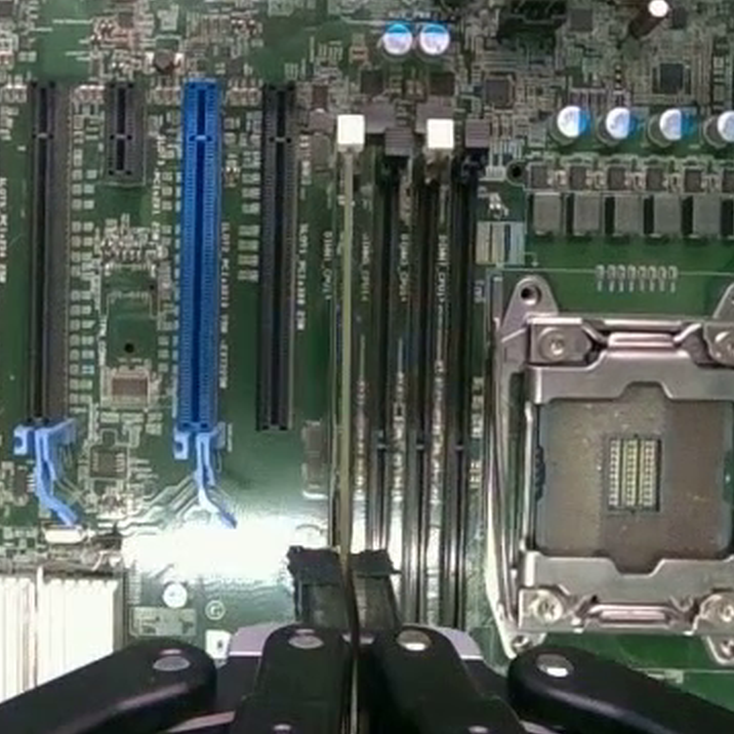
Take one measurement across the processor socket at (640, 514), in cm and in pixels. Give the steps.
Real size ≈ 8.3 cm
Edges: (637, 629), (646, 316)
Size in pixels = sqrt((646 - 637)^2 + (629 - 316)^2) = 313 px
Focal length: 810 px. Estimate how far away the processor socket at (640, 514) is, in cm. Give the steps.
Depth = focal length * real size / size in pixels = 810 * 8.3 / 313 = 21.5 cm
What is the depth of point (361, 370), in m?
0.21
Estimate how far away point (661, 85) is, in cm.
21.3
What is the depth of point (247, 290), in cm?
21.7
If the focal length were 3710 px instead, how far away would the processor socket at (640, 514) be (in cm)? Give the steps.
Depth = focal length * real size / size in pixels = 3710 * 8.3 / 313 = 98.4 cm
